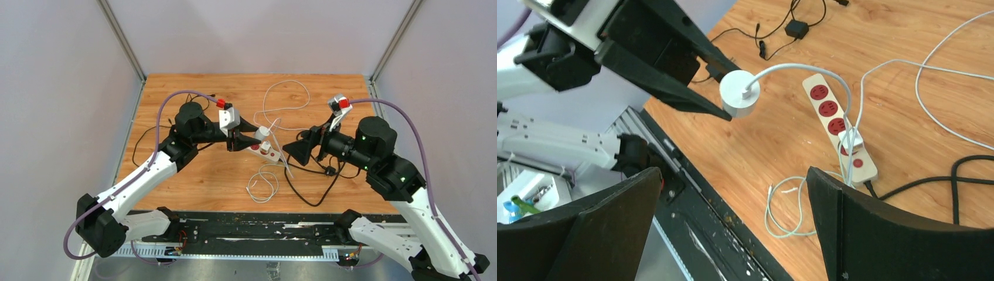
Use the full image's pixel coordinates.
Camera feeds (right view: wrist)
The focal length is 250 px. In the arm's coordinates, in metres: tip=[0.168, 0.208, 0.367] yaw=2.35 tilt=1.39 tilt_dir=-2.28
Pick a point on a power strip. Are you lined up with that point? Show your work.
Power strip: at (831, 111)
Going straight down, the gripper lands at: (824, 241)
Offset right in the image ~ 0.052 m
Offset up in the image ~ 0.231 m
Image right, in the arm's axes = (cos(yaw), sin(yaw)) = (cos(2.35), sin(2.35)) = (-0.703, 0.711)
Image up, in the arm's axes = (-sin(yaw), cos(yaw)) = (-0.711, -0.703)
Move = offset right * image right + offset up * image up = 0.052 * (-0.703, 0.711) + 0.231 * (-0.711, -0.703) = (-0.201, -0.125) m
Goal = tip + move = (0.168, 0.208) + (-0.201, -0.125) = (-0.033, 0.083) m
Distance to move = sqrt((-0.201)**2 + (-0.125)**2) = 0.237 m
Lined up (within 0.02 m)? 0.237 >= 0.02, so no
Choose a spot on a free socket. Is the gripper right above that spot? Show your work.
Free socket: at (821, 93)
Going straight down, the gripper lands at: (824, 241)
Offset right in the image ~ 0.041 m
Offset up in the image ~ 0.280 m
Image right, in the arm's axes = (cos(yaw), sin(yaw)) = (cos(2.35), sin(2.35)) = (-0.703, 0.711)
Image up, in the arm's axes = (-sin(yaw), cos(yaw)) = (-0.711, -0.703)
Move = offset right * image right + offset up * image up = 0.041 * (-0.703, 0.711) + 0.280 * (-0.711, -0.703) = (-0.228, -0.168) m
Goal = tip + move = (0.168, 0.208) + (-0.228, -0.168) = (-0.060, 0.040) m
Distance to move = sqrt((-0.228)**2 + (-0.168)**2) = 0.283 m
Lined up (within 0.02 m)? 0.283 >= 0.02, so no
